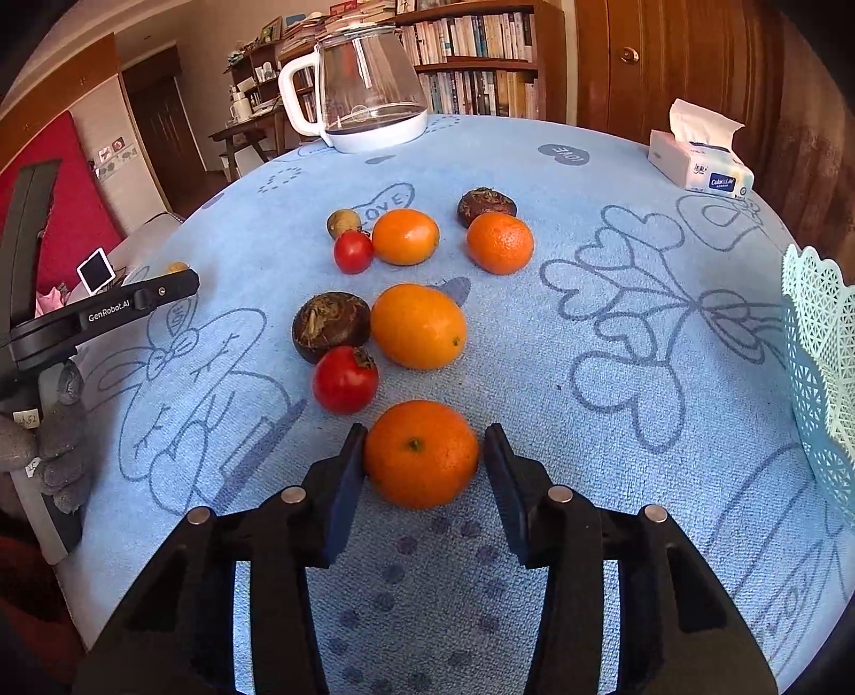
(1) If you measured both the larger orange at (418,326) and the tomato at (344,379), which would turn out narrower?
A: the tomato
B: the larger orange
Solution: A
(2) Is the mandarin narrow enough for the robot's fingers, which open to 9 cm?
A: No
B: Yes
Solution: B
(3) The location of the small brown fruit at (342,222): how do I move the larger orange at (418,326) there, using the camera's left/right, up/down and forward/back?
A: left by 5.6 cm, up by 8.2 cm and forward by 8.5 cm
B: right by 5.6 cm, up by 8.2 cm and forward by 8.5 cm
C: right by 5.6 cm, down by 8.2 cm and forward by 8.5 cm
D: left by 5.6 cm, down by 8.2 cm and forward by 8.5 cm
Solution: A
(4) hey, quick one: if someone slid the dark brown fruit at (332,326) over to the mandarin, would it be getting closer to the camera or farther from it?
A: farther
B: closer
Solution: B
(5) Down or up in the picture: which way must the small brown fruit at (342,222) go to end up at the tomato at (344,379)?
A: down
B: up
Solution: A
